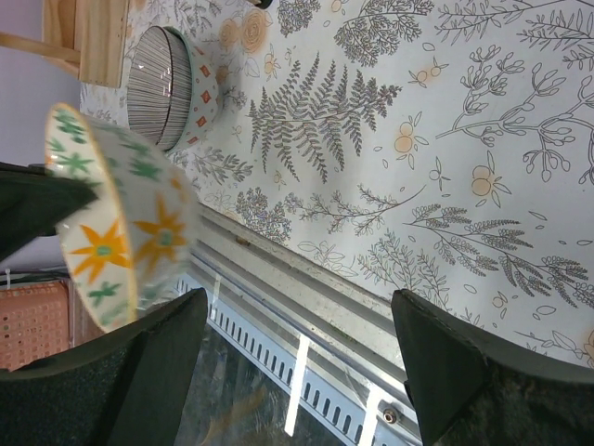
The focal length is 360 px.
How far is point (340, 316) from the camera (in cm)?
29.2
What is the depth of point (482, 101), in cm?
20.8
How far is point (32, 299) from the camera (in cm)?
78.3
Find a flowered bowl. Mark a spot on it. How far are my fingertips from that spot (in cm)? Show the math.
Where the fingertips would meet: at (298, 272), depth ≈ 14.9 cm
Flowered bowl: at (126, 243), depth ≈ 14.8 cm
Ahead = object depth - fingertip depth = 14.8 - 14.9 = -0.1 cm
Right of the fingertips ≈ -7.0 cm
Down from the fingertips ≈ -1.2 cm
Distance = √(ahead² + right² + down²) = √((-0.1)² + (-7.0)² + (-1.2)²) = 7.1 cm
